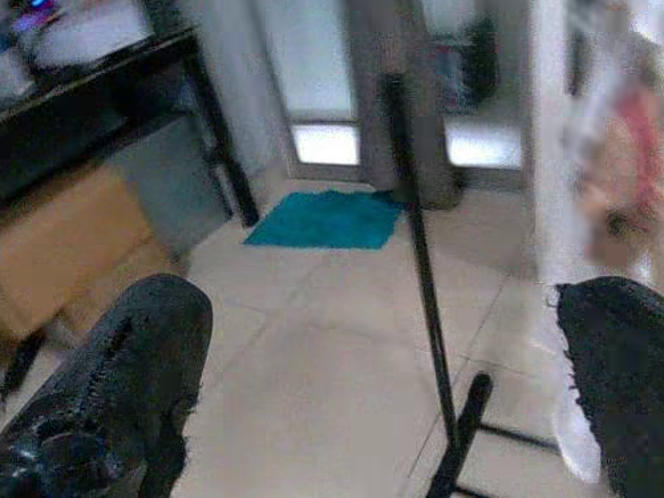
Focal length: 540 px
Relative to the camera, is pixel (x=531, y=9) farther off than pixel (x=646, y=169)? Return a boolean. -> True
Could you figure out which of pixel (x=578, y=359) and pixel (x=638, y=252) is farther away? -> Pixel (x=638, y=252)
Not the pixel distance, the real one: how far is pixel (x=531, y=9) from pixel (x=646, y=169)? -> ~28.9 inches
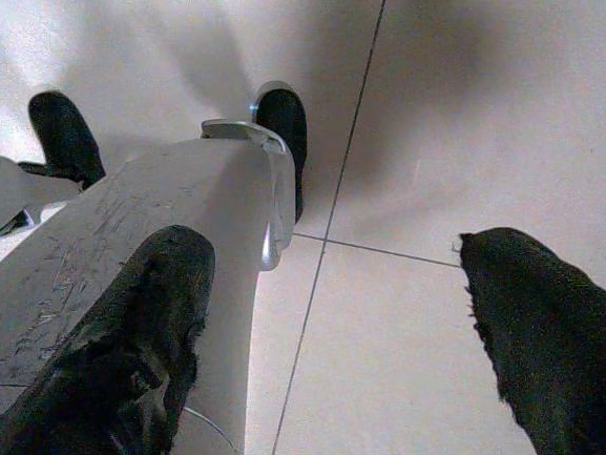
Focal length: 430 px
Relative to the camera, is pixel (x=526, y=352) farther off than pixel (x=328, y=55)? Return a boolean. -> False
Could you figure out which of pixel (x=334, y=192) and pixel (x=552, y=440) is farther away? -> Pixel (x=334, y=192)
Not the pixel distance, the real one: how far is pixel (x=552, y=440) from pixel (x=450, y=203)? -> ~21.6 inches
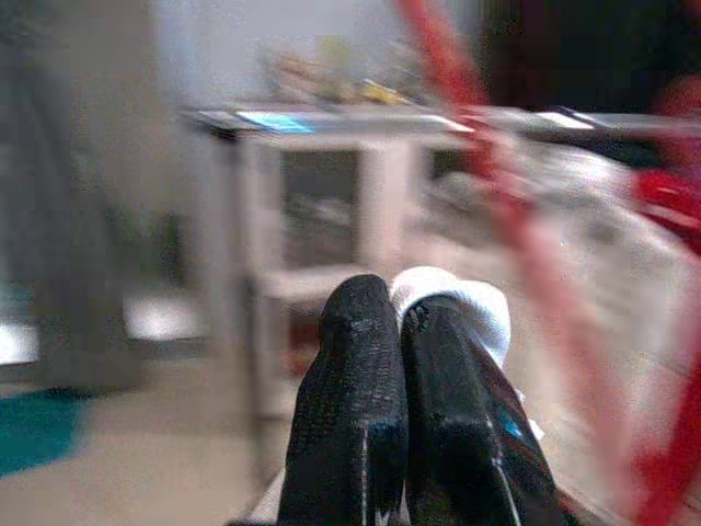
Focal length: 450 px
Relative to the camera, is pixel (x=573, y=259) farther off than pixel (x=4, y=145)? Return a boolean. -> False
Could you figure out which of pixel (x=403, y=386) and pixel (x=36, y=91) is farther away? -> Pixel (x=36, y=91)
Not the pixel distance, the real one: how far is pixel (x=582, y=253) from pixel (x=403, y=386)? -> ~22.0 inches
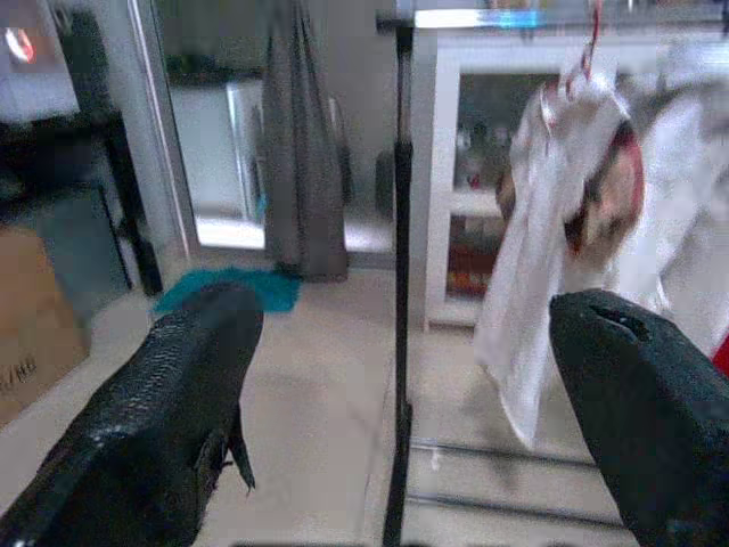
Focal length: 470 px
Relative to the camera, is pixel (x=604, y=213) farther off than pixel (x=475, y=70)? Return a boolean. -> False
Not the pixel distance, the real one: how far is pixel (x=475, y=70) from pixel (x=604, y=213)? -> ~27.9 inches
